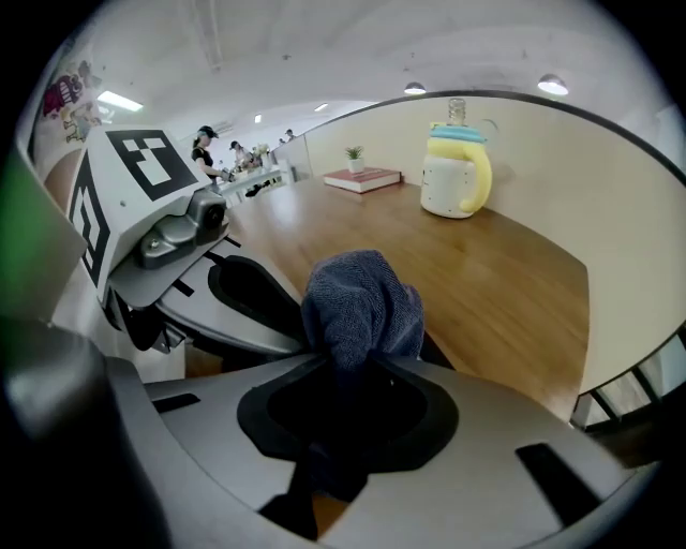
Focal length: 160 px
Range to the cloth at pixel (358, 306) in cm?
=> approximately 10.1 centimetres
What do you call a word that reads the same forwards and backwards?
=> A palindrome
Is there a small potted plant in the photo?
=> Yes, a small plant in a white pot is there.
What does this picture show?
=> A gripper holds a dark blue-grey cloth over a wooden table that has a mug-like container, a red book and a small plant on it, with people working in the background.
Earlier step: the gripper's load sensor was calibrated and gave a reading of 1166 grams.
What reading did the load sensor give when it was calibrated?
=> The load sensor gave a reading of 1166 grams.
